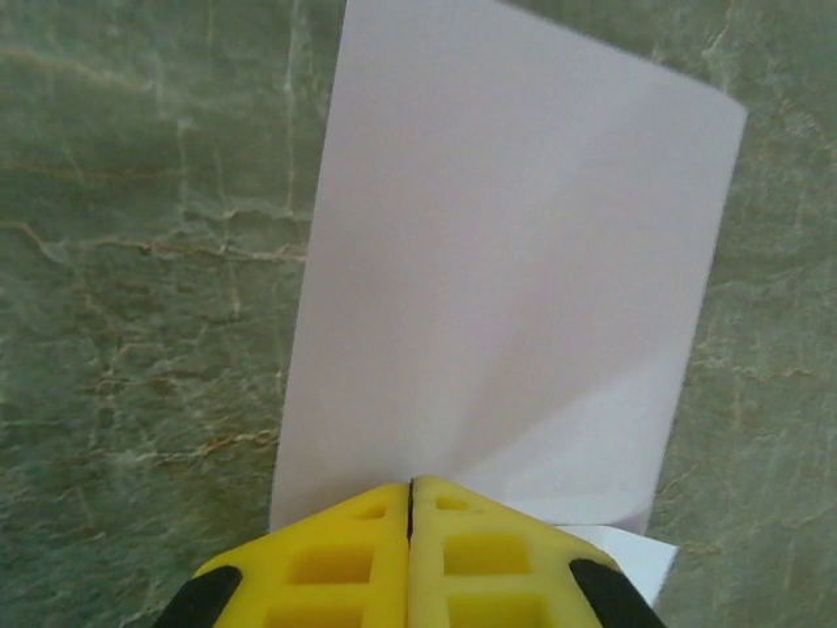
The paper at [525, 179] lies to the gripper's right.
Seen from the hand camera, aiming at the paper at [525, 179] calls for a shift up.
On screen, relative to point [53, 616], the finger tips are higher.
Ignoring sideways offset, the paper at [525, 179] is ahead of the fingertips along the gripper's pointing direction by 0.030 meters.
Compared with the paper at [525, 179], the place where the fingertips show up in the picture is lower.
